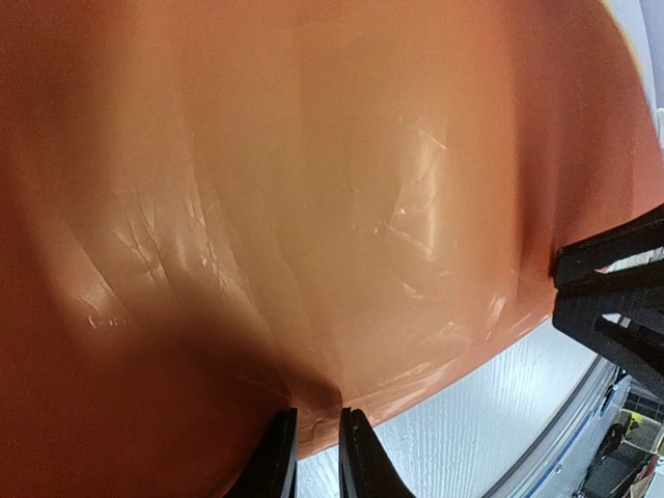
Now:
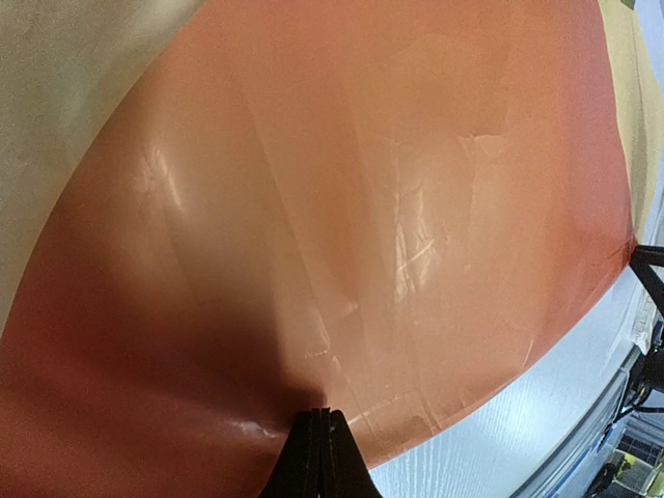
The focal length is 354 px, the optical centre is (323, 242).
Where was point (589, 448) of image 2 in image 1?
[591, 413]
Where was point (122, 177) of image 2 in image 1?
out of view
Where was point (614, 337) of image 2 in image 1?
hidden
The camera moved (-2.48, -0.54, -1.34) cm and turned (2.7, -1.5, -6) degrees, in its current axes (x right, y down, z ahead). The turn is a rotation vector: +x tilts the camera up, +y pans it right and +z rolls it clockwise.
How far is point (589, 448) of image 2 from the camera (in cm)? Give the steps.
Match in image 1: (591, 413)
Lens distortion: too large to triangulate
Estimated depth ~ 29.1 cm
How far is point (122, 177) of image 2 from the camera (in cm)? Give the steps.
Match in image 1: out of view, so can't triangulate
Estimated depth ~ 6.6 cm
